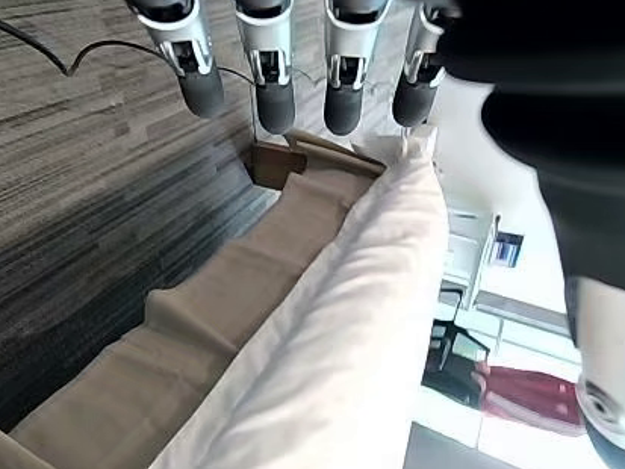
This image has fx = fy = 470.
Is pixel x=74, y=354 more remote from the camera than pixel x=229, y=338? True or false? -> True
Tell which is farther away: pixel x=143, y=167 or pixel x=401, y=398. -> pixel x=143, y=167
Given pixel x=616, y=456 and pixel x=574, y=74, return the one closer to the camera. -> pixel x=574, y=74
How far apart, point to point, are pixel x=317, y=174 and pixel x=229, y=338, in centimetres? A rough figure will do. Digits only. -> 49
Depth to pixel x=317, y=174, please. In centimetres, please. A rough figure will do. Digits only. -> 105
